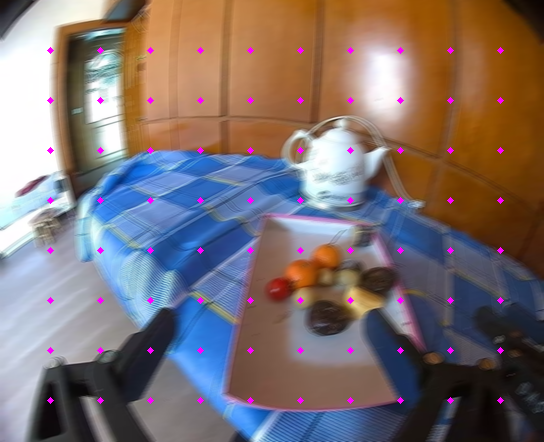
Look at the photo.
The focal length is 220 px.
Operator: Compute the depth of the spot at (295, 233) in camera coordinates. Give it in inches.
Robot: roughly 14.9 inches
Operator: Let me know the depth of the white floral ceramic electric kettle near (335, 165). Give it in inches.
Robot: roughly 16.9 inches
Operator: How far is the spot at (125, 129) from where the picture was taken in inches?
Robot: roughly 81.6 inches
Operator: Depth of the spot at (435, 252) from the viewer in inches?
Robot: roughly 14.0 inches
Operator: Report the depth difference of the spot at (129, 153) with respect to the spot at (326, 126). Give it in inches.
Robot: roughly 64.6 inches
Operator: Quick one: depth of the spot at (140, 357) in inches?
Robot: roughly 2.4 inches
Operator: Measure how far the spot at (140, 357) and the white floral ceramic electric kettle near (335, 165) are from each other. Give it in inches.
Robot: roughly 17.3 inches
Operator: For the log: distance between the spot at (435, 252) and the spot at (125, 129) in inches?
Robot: roughly 114.9 inches
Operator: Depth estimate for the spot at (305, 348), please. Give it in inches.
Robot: roughly 7.7 inches
